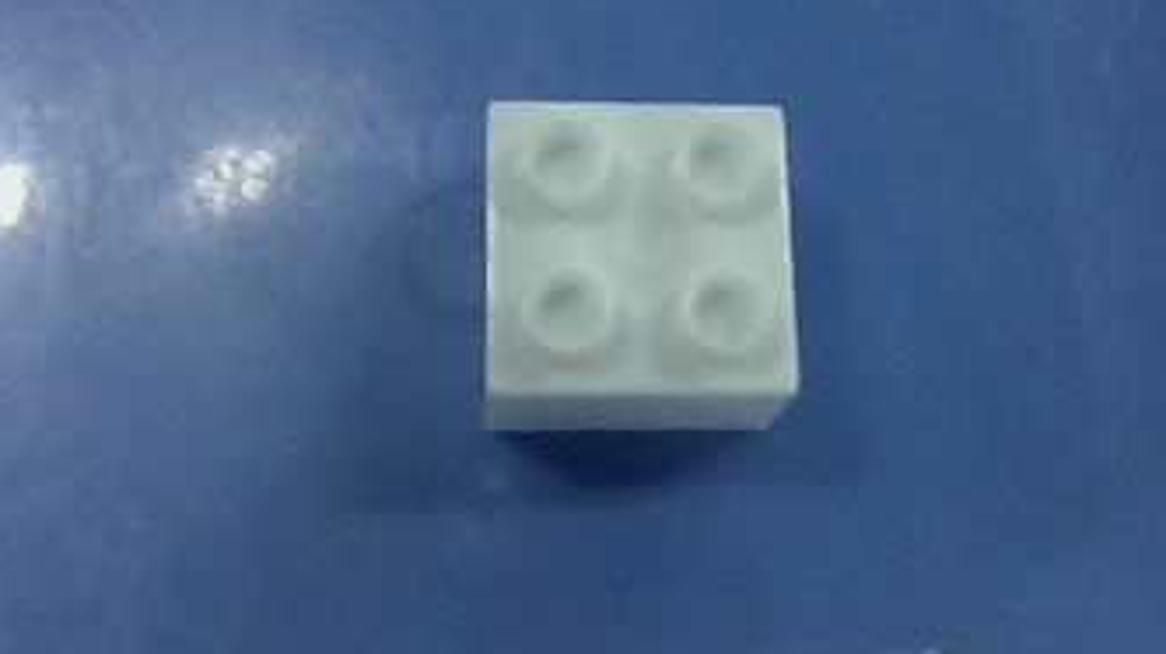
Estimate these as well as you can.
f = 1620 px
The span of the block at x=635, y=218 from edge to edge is 3.1 centimetres.
